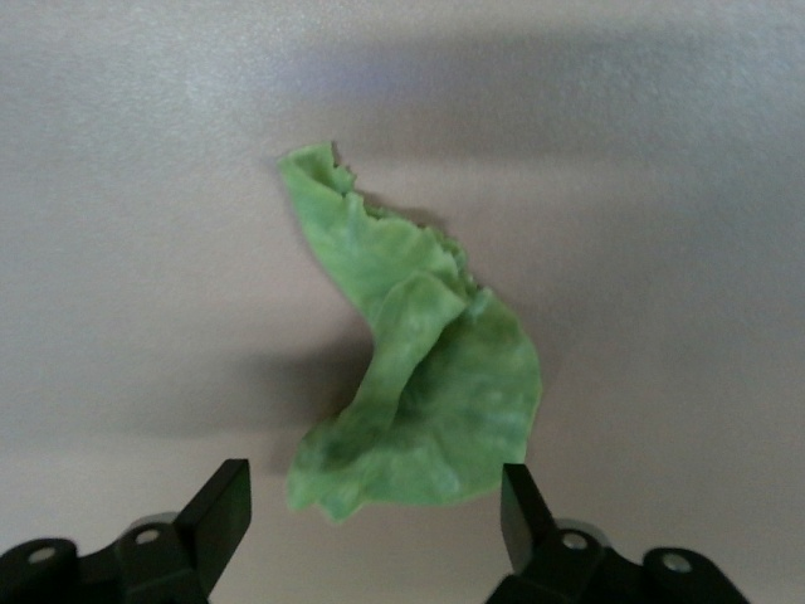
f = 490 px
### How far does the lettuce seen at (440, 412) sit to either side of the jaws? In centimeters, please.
right by 2.3 centimeters

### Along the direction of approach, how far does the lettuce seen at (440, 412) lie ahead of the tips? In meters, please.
0.019 meters

